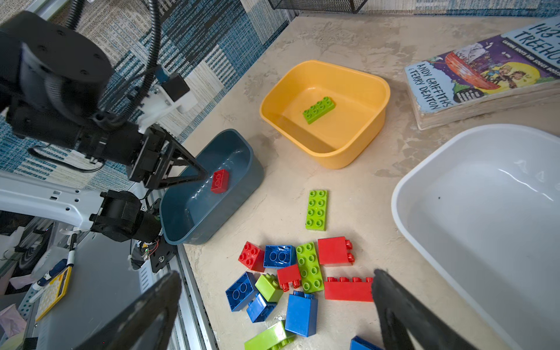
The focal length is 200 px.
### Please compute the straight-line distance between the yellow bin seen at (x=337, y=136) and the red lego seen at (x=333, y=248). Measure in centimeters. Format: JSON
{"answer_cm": 20.9}

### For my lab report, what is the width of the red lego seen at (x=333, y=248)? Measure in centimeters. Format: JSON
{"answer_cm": 4.1}

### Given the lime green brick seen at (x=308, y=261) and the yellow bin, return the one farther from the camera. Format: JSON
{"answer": "yellow bin"}

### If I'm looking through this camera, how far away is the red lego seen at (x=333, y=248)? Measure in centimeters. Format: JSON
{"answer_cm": 27.8}

